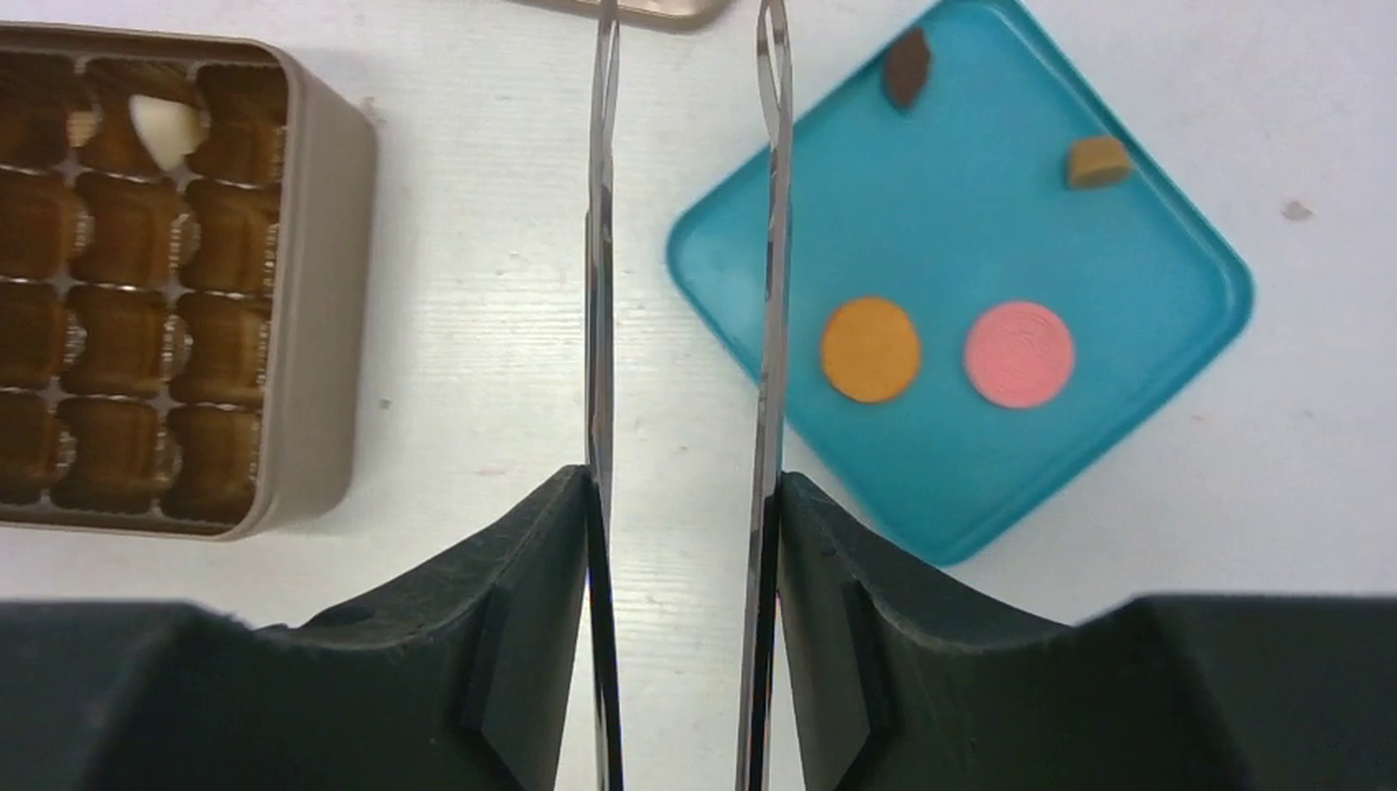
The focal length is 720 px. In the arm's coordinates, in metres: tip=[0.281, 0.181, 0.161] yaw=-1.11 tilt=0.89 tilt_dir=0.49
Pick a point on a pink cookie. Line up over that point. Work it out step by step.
Pink cookie: pixel (1020, 355)
Where the gripper would land: (700, 441)
Error right in the picture: about 0.133 m
Error up in the picture: about 0.036 m
Picture right, in the arm's axes = (cos(yaw), sin(yaw)) = (cos(-1.11), sin(-1.11)) = (0.445, -0.896)
Picture up, in the arm's axes = (-sin(yaw), cos(yaw)) = (0.896, 0.445)
Move = error right * picture right + error up * picture up = 0.133 * (0.445, -0.896) + 0.036 * (0.896, 0.445) = (0.091, -0.103) m
Goal = tip + move = (0.281, 0.181) + (0.091, -0.103) = (0.372, 0.078) m
Distance to move = sqrt(0.091^2 + (-0.103)^2) = 0.137 m
Already lined up (within 0.02 m)? 0.137 >= 0.02, so no
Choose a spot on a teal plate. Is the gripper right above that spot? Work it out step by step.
Teal plate: pixel (943, 223)
Where the gripper would land: (700, 441)
Error right in the picture: about 0.103 m
Error up in the picture: about 0.093 m
Picture right, in the arm's axes = (cos(yaw), sin(yaw)) = (cos(-1.11), sin(-1.11)) = (0.445, -0.896)
Picture up, in the arm's axes = (-sin(yaw), cos(yaw)) = (0.896, 0.445)
Move = error right * picture right + error up * picture up = 0.103 * (0.445, -0.896) + 0.093 * (0.896, 0.445) = (0.129, -0.051) m
Goal = tip + move = (0.281, 0.181) + (0.129, -0.051) = (0.410, 0.130) m
Distance to move = sqrt(0.129^2 + (-0.051)^2) = 0.139 m
Lined up (within 0.02 m)? 0.139 >= 0.02, so no
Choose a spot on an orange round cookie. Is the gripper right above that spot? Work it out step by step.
Orange round cookie: pixel (870, 346)
Where the gripper would land: (700, 441)
Error right in the picture: about 0.070 m
Error up in the picture: about 0.040 m
Picture right, in the arm's axes = (cos(yaw), sin(yaw)) = (cos(-1.11), sin(-1.11)) = (0.445, -0.896)
Picture up, in the arm's axes = (-sin(yaw), cos(yaw)) = (0.896, 0.445)
Move = error right * picture right + error up * picture up = 0.070 * (0.445, -0.896) + 0.040 * (0.896, 0.445) = (0.067, -0.045) m
Goal = tip + move = (0.281, 0.181) + (0.067, -0.045) = (0.348, 0.136) m
Distance to move = sqrt(0.067^2 + (-0.045)^2) = 0.081 m
Lined up (within 0.02 m)? 0.081 >= 0.02, so no
